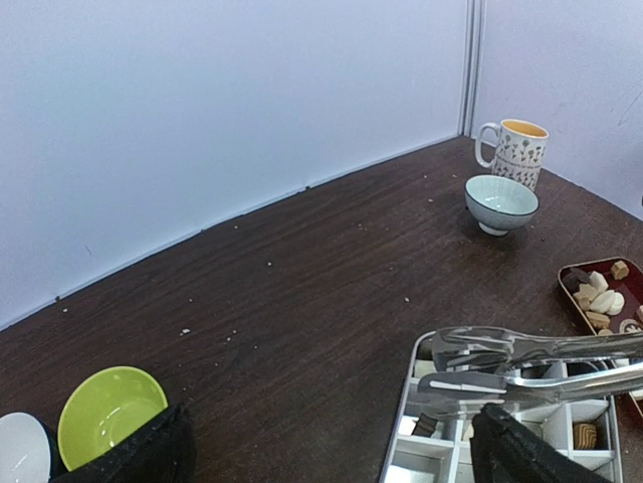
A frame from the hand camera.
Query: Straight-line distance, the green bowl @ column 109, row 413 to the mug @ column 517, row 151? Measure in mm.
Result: ~652 mm
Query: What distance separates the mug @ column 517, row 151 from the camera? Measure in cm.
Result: ~48.3 cm
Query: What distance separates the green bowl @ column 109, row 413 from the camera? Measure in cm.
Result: ~24.7 cm
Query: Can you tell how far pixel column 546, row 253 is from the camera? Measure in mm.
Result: ~417 mm
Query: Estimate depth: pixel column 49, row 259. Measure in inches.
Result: ~15.2 in
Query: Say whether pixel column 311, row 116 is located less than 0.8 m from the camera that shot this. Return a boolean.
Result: true
